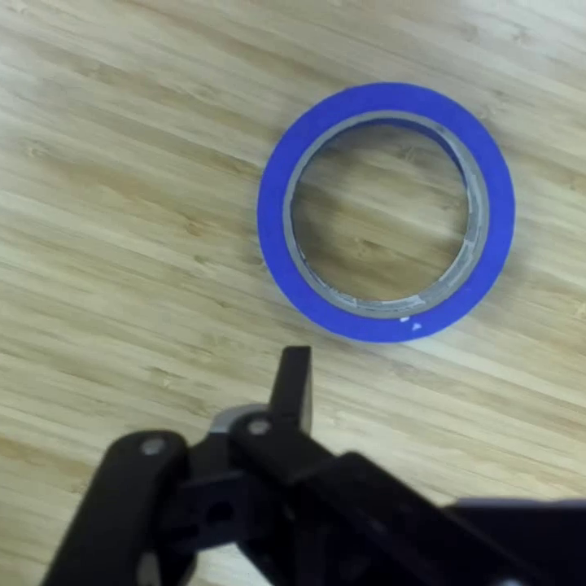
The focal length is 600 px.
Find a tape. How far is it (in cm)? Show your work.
Location: (400, 104)
Edge pixels: (385, 83), (385, 342)
Size in the image = 342 - 83 = 259 px
Actual size ≈ 10.1 cm
Distance from the camera = focal length · actual size / size in the image = 600 · 10.1 / 259 = 23.4 cm
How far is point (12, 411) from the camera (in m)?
0.26
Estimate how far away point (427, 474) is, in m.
0.28
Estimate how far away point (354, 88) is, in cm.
22.9
